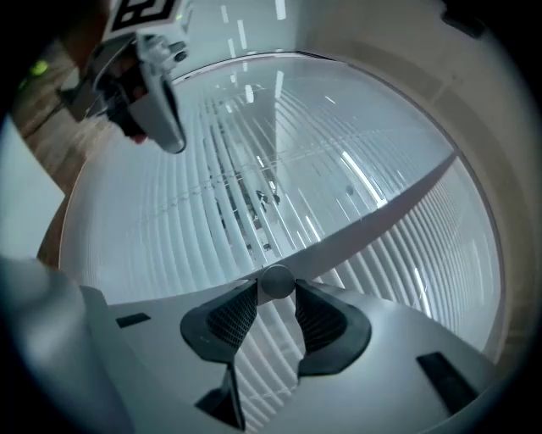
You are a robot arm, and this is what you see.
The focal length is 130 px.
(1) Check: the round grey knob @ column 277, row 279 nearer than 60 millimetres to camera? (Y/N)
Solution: N
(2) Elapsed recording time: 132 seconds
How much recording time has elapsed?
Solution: The elapsed recording time is 132 seconds.
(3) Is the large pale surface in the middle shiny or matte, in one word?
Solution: Shiny
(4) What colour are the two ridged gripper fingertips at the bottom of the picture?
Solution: The two ridged fingertips are black.
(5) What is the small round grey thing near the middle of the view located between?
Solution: It is between the tips of the two gripper fingers.
